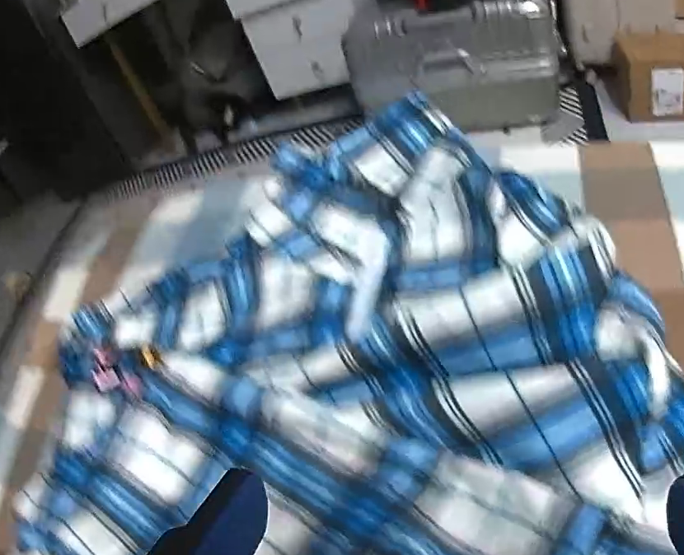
Q1. How much distance separates the camera from the spot at (303,157)?
a: 39.9 cm b: 27.4 cm
A1. a

Q2. The spot at (578,548) vs the spot at (84,550), which is nearer the lens?
a: the spot at (84,550) b: the spot at (578,548)
A2. b

Q3. How far is the spot at (294,10) from me, looking through this camera?
a: 122.8 cm b: 34.0 cm c: 64.6 cm d: 17.9 cm
A3. a

Q4. Checking: how far is the spot at (255,272) from my camera right now?
a: 38.3 cm b: 131.4 cm c: 71.0 cm d: 20.7 cm
A4. a

Q5. Give the depth of the spot at (119,46) relative to the camera.
a: 103.7 cm b: 70.6 cm c: 224.1 cm d: 152.5 cm
A5. d

Q6. How far off is the spot at (114,144) from whoever took this picture?
a: 305.0 cm b: 92.9 cm c: 168.3 cm
A6. c

Q7. Find the distance between the spot at (303,157) and the spot at (114,144).
a: 87.6 cm b: 27.4 cm c: 49.0 cm d: 156.8 cm
A7. d

